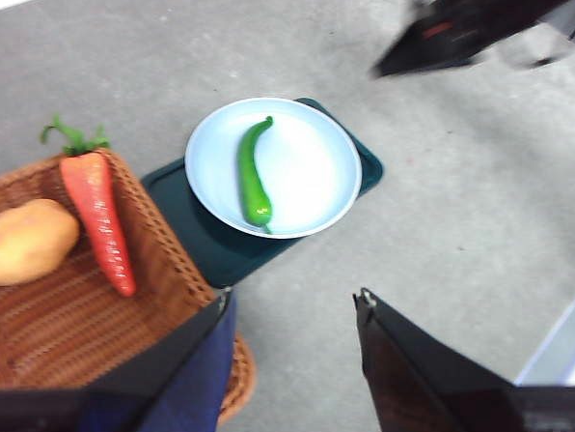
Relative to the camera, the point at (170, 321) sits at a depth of 41 centimetres.
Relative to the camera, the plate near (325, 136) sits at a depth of 56 centimetres.
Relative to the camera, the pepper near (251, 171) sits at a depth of 50 centimetres.
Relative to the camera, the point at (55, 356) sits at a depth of 38 centimetres.
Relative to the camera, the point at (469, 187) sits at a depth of 57 centimetres.
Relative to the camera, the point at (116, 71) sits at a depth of 59 centimetres.
